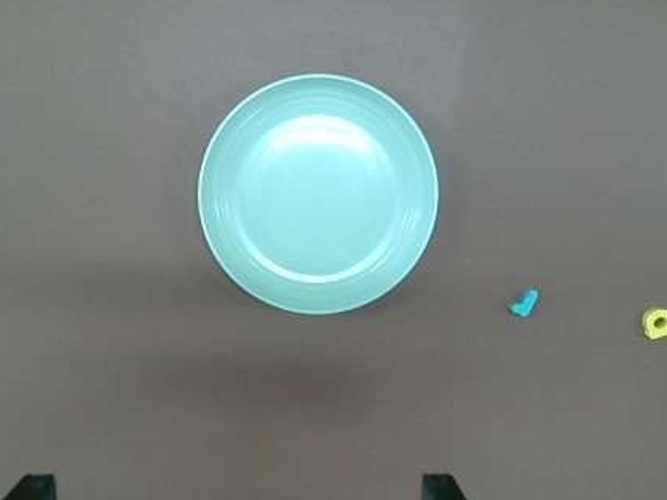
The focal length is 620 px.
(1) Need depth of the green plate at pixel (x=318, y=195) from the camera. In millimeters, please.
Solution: 528 mm.
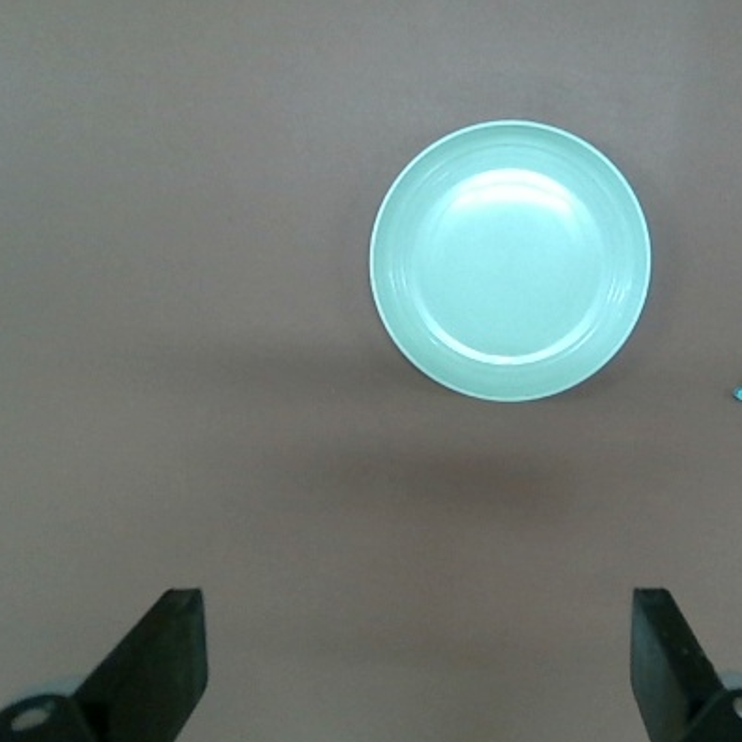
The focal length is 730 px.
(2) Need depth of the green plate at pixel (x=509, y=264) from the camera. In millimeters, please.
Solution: 528 mm.
